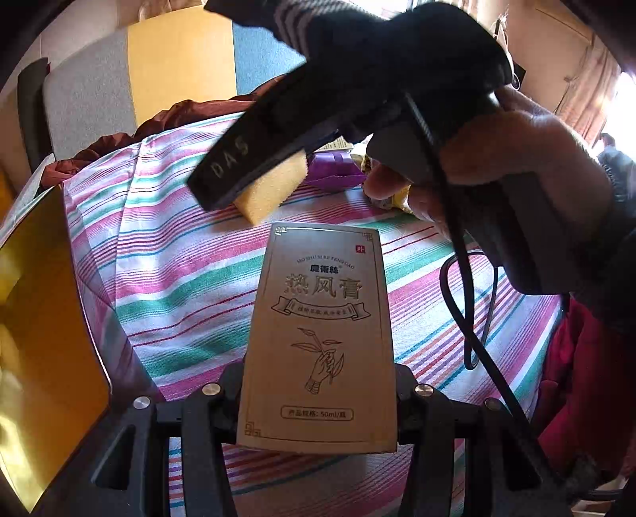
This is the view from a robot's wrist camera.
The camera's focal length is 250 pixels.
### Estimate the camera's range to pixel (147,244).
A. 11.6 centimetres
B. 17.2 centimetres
B

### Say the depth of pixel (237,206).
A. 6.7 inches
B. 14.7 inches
A

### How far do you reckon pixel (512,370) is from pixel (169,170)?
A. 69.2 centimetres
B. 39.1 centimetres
B

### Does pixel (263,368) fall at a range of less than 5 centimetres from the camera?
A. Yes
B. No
B

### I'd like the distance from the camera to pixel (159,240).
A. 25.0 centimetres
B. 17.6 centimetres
B

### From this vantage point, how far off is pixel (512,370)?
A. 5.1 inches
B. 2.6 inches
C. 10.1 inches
A

